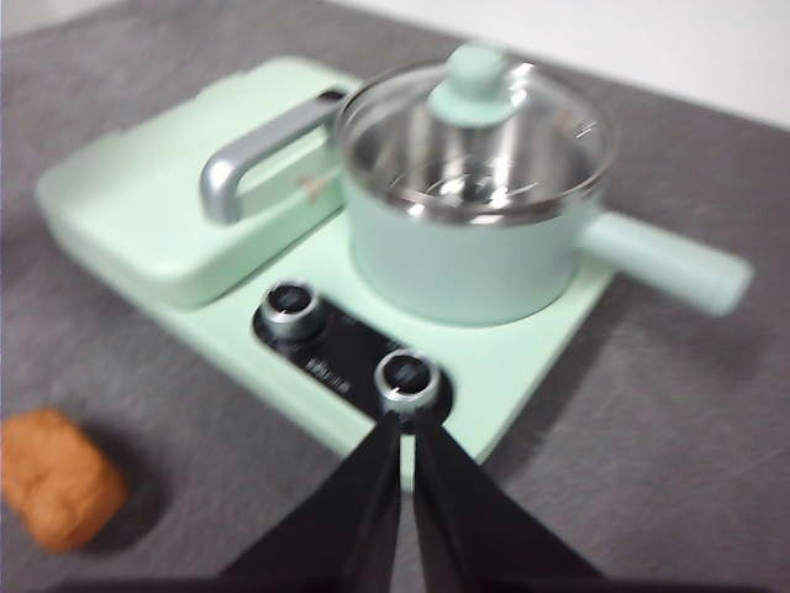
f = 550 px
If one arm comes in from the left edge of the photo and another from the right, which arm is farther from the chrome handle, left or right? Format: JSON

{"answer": "right"}

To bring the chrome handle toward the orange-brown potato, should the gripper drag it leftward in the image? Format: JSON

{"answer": "yes"}

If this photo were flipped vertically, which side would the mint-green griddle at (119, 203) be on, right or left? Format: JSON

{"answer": "left"}

